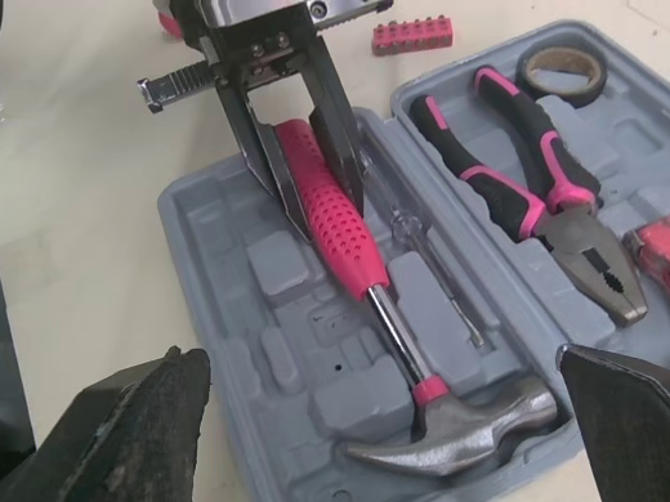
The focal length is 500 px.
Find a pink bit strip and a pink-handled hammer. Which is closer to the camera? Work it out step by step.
Pink bit strip: at (415, 34), depth ≈ 30.2 cm
Pink-handled hammer: at (376, 277), depth ≈ 20.4 cm
Compare the depths: 20.4 < 30.2
Answer: pink-handled hammer
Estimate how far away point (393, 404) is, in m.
0.181
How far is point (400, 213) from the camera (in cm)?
22.6
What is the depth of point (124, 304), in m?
0.244
